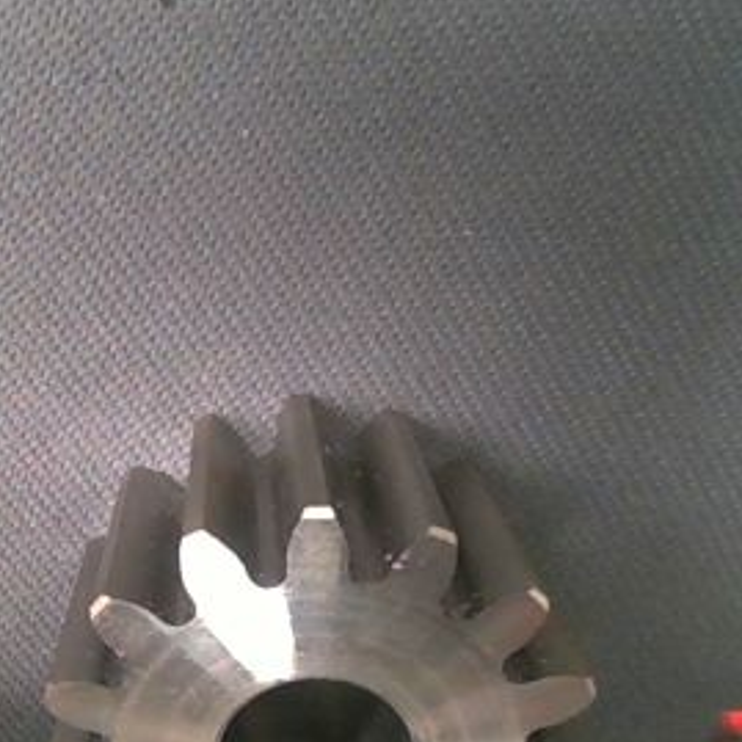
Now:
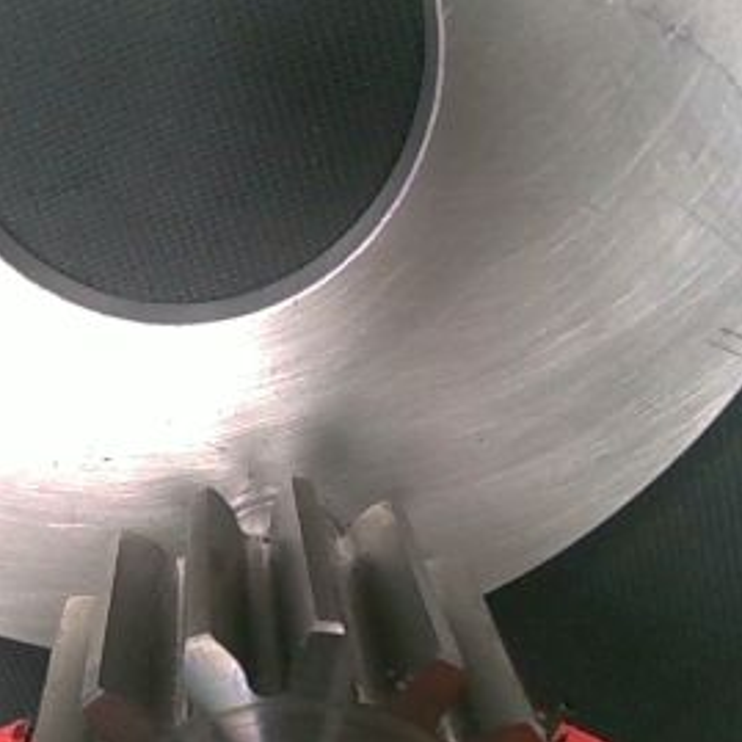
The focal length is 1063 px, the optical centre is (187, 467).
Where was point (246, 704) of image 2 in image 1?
moved
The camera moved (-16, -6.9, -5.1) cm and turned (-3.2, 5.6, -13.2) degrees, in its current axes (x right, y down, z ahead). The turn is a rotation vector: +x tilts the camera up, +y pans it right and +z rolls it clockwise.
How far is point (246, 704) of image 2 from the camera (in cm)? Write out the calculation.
Match in image 1: it moved, so can't triangulate
Estimated depth ≈ 7.3 cm
